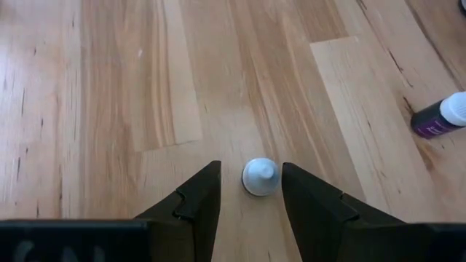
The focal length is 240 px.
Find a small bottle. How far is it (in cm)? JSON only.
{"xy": [440, 118], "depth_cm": 12.8}
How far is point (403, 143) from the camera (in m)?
0.145
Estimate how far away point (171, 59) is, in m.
0.162
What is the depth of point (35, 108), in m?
0.147
